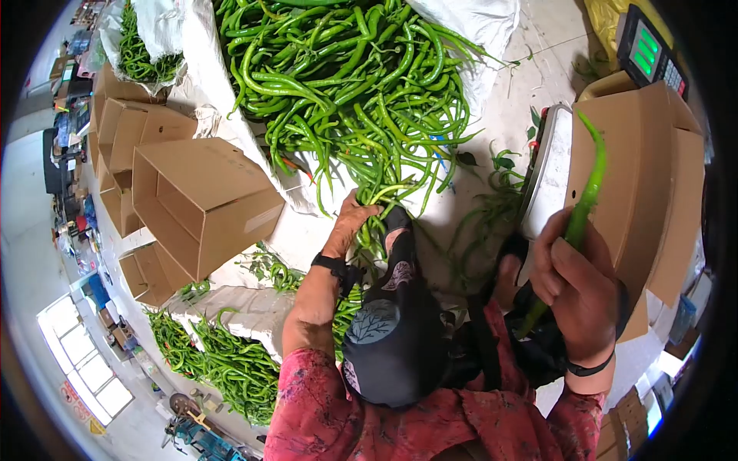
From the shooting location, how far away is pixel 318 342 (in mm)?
322

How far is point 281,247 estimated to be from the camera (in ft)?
2.361

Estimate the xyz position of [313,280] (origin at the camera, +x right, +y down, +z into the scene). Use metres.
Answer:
(-0.083, 0.110, 0.396)

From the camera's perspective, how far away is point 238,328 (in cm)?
56.4

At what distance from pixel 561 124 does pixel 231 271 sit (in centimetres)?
115.9

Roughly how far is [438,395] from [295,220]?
588mm

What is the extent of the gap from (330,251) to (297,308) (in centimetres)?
13.0

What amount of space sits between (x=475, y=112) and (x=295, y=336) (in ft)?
1.893

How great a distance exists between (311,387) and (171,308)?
3.027 ft

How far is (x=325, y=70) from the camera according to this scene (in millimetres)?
422

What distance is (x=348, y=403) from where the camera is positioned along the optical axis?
234 millimetres

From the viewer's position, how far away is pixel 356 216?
489mm

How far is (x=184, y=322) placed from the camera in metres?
0.664

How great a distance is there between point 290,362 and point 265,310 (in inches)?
16.19

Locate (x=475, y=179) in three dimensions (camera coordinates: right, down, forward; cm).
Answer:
(28.4, -9.4, 53.4)

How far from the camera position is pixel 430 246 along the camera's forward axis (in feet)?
2.052

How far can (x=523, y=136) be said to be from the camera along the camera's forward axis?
470 millimetres

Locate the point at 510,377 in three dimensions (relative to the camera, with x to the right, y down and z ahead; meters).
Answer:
(0.247, 0.264, 0.264)
